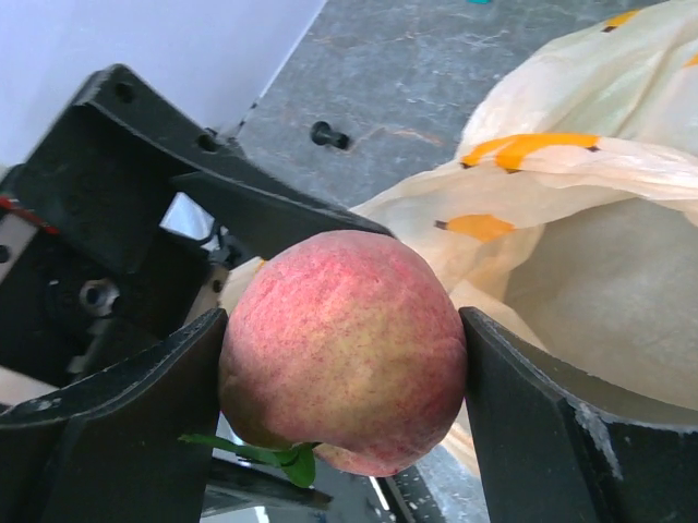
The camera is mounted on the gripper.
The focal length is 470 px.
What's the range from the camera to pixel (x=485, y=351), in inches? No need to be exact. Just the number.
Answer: 5
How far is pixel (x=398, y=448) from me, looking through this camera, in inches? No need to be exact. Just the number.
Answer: 4
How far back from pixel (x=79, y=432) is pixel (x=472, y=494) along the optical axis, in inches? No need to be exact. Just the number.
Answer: 9
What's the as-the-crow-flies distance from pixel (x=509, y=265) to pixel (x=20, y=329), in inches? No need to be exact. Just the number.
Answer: 9
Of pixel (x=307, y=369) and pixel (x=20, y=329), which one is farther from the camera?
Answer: pixel (x=20, y=329)
